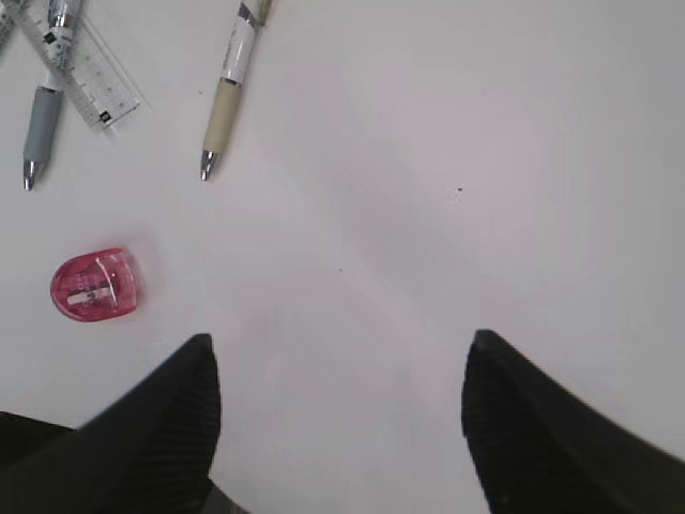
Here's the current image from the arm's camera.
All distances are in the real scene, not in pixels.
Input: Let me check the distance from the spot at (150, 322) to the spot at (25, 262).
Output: about 7.6 cm
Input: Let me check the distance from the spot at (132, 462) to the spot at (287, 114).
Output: about 23.8 cm
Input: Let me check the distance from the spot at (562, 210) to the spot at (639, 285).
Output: about 6.0 cm
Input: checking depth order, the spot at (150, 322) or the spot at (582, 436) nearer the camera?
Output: the spot at (582, 436)
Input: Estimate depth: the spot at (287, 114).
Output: about 28.9 cm
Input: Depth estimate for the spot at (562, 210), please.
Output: about 29.0 cm
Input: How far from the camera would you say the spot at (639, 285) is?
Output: about 29.2 cm
